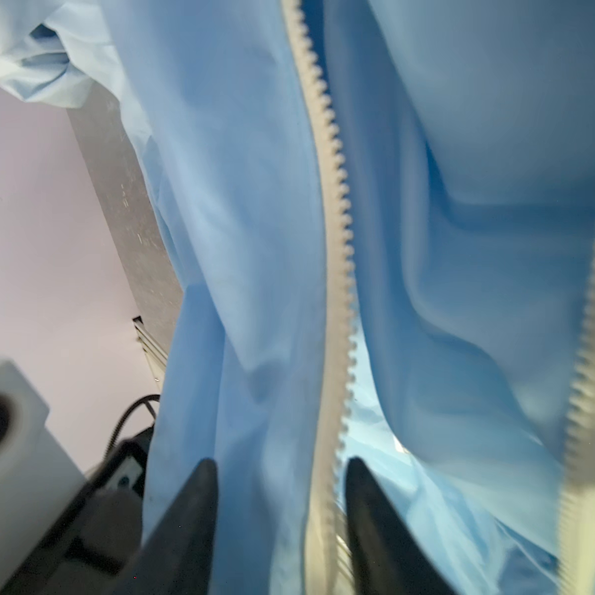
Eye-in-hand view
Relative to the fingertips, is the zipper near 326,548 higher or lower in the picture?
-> Lower.
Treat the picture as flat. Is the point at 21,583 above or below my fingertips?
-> Below.
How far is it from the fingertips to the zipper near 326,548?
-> 2.2 centimeters.
